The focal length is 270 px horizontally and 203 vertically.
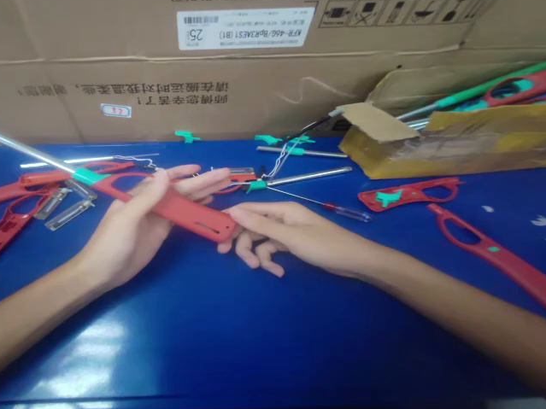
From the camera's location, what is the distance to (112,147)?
379 mm

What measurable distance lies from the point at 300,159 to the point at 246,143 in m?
0.094

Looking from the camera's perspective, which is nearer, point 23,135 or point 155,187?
point 155,187

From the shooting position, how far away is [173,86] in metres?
0.320

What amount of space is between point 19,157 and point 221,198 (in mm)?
358

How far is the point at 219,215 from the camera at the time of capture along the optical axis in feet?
0.839

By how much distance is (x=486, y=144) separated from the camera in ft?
1.338

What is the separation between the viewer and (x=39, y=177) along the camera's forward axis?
0.967 ft

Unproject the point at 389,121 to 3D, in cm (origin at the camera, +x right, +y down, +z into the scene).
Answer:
(13.6, -13.4, 37.1)

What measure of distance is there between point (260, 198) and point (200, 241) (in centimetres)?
12.7

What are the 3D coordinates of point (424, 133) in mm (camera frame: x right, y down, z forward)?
(164, -109, 363)

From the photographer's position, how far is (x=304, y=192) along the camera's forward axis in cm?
38.5

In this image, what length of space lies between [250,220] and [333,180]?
7.67 inches

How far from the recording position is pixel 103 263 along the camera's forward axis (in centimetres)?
19.3

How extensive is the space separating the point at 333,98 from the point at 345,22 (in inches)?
5.04

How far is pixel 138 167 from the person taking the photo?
1.188 ft

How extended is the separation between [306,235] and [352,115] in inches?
8.87

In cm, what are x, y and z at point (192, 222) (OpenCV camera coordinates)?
(-7.0, 2.3, 24.1)

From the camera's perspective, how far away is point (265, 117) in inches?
16.43
